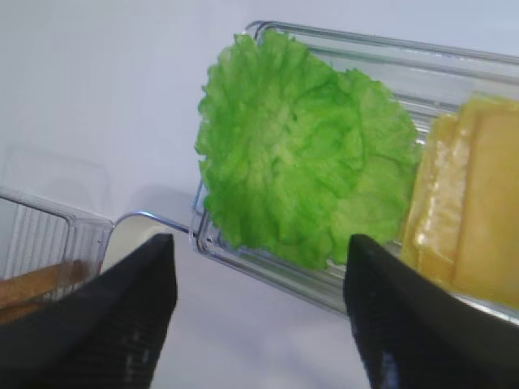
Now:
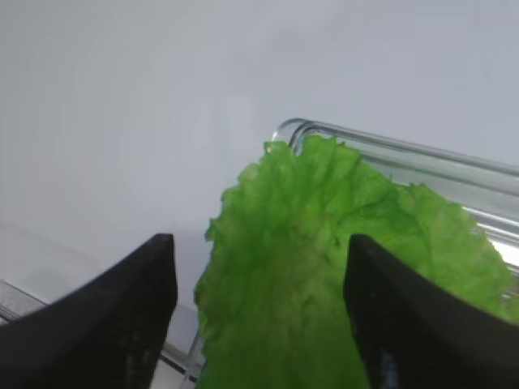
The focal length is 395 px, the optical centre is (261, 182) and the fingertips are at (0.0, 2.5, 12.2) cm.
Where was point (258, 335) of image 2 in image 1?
[241, 176]
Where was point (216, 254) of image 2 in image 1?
[208, 109]
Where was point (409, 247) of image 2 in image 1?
[346, 115]
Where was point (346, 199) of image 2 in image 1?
[299, 83]
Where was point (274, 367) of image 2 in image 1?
[254, 202]
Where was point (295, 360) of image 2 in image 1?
[270, 200]
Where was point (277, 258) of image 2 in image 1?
[250, 124]
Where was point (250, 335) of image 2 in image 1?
[236, 174]
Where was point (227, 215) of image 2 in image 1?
[212, 84]
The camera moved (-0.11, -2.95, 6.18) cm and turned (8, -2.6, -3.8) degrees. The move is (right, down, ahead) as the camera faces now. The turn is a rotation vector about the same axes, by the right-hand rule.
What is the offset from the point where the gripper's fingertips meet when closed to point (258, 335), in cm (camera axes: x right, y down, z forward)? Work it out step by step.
Match in image 1: (241, 176)
Lens distortion: small
With the camera's turn undone = (241, 176) rotated by (-8, 2.6, 3.8) degrees = (257, 231)
Shift in y = 231 − 335 = -104 px
Pixels from centre = 231 − 182 = 49 px
Depth = (focal length × move down − pixels from centre × move ahead) / shift = (395 × (-2.95) − 49 × 6.18) / (-104) = (-1165.25 − 302.82) / (-104) = -1468.07 / (-104) = 14.1 cm
Right of the camera = (x − centre x) × depth / focal length = (258 − 261) × 14.1 / 395 = -0.1 cm
Down from the camera = (y − centre y) × depth / focal length = (335 − 182) × 14.1 / 395 = 5.5 cm
From the fingertips = (right, down, depth) − fingertips = (-0.1, 5.5, 14.1) − (0.0, 2.5, 12.2) = (-0.1, 3.0, 1.9) cm
Would the fingertips close on that exact spot? no
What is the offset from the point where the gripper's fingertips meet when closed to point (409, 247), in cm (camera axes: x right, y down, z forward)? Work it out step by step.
Match in image 1: (346, 115)
Lens distortion: small
With the camera's turn undone = (346, 115) rotated by (-8, 2.6, 3.8) degrees = (366, 177)
Shift in y = 177 − 247 = -70 px
Pixels from centre = 177 − 182 = -5 px
Depth = (focal length × move down − pixels from centre × move ahead) / shift = (395 × (-2.95) − (-5) × 6.18) / (-70) = (-1165.25 − (-30.9)) / (-70) = -1134.35 / (-70) = 16.2 cm
Right of the camera = (x − centre x) × depth / focal length = (409 − 261) × 16.2 / 395 = 6.1 cm
Down from the camera = (y − centre y) × depth / focal length = (247 − 182) × 16.2 / 395 = 2.7 cm
From the fingertips = (right, down, depth) − fingertips = (6.1, 2.7, 16.2) − (0.0, 2.5, 12.2) = (6.1, 0.2, 4.0) cm
Would the fingertips close on that exact spot? no
